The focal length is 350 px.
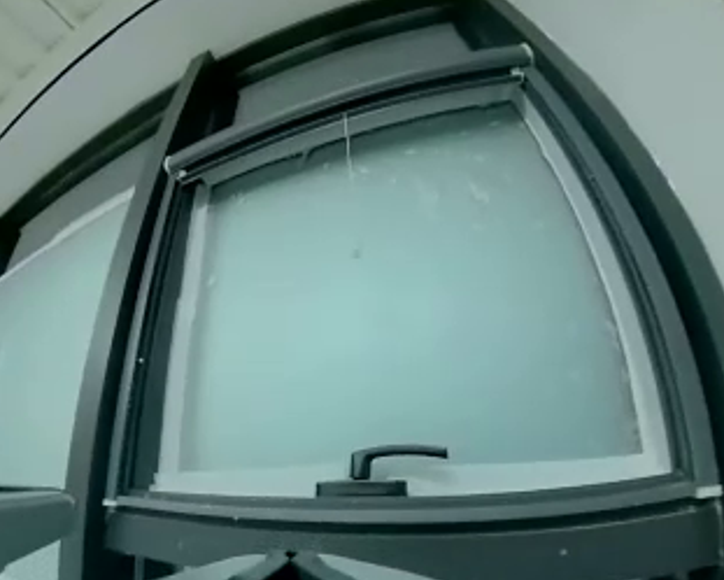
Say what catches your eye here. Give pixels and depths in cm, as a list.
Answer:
- handle (364, 467): 40.8 cm

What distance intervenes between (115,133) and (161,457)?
1.513m

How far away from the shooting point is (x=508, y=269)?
1.802 ft

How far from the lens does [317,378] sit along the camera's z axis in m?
0.529

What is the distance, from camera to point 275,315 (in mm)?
613

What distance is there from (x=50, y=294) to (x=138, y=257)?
0.590 meters

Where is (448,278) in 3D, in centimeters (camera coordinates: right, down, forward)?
(13.5, -2.0, 56.6)

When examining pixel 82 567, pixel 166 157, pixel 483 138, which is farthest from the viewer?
pixel 166 157

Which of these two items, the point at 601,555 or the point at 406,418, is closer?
the point at 601,555

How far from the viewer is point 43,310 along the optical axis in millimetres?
858

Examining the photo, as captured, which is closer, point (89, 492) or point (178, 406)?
point (89, 492)

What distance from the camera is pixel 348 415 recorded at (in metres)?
0.487

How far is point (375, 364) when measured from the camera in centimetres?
51.8

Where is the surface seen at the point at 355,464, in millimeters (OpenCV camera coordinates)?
(-3, 220, 411)

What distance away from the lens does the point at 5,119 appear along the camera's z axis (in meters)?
1.193

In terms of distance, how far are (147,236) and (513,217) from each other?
714 mm

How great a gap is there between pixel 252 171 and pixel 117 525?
822 millimetres

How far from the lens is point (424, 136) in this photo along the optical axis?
755 mm
